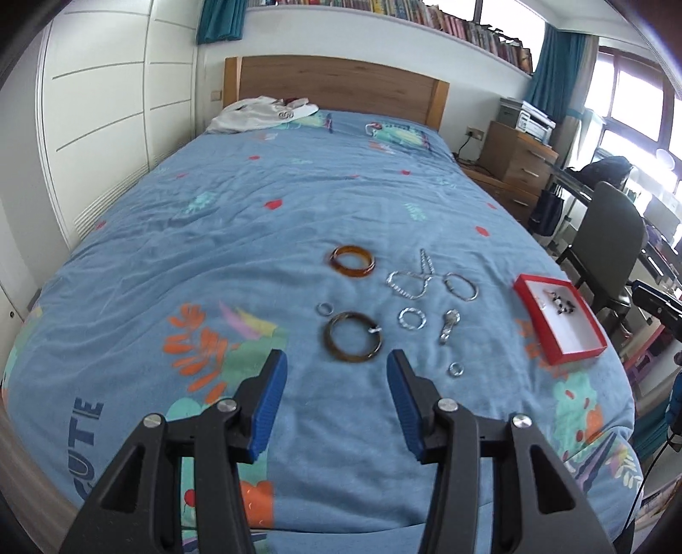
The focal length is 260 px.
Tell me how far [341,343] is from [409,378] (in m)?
0.24

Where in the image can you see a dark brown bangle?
(351, 337)

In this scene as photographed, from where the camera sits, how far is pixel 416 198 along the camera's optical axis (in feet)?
2.33

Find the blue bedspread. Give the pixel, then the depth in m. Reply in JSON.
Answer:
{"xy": [256, 222], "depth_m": 0.484}

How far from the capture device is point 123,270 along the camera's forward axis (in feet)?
1.21

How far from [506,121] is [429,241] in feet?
5.99

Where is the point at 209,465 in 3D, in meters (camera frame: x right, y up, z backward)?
(-0.033, -0.046, -0.049)

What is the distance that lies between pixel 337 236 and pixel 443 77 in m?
1.83

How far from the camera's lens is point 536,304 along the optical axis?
1.298ft

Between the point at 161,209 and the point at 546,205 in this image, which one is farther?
the point at 546,205

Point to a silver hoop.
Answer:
(459, 286)

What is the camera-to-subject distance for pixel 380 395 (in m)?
0.29

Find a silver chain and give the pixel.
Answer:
(411, 281)

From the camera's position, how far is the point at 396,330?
358 mm

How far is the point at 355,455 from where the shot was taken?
0.23 meters

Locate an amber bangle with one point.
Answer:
(351,260)

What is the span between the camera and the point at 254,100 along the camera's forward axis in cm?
119.1

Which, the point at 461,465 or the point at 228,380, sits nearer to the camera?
the point at 461,465

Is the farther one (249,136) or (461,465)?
(249,136)

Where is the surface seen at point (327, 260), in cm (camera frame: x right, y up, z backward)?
(-1.7, 4.4, -43.6)

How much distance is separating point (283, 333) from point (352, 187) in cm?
49.6

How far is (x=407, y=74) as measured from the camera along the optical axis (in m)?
1.32
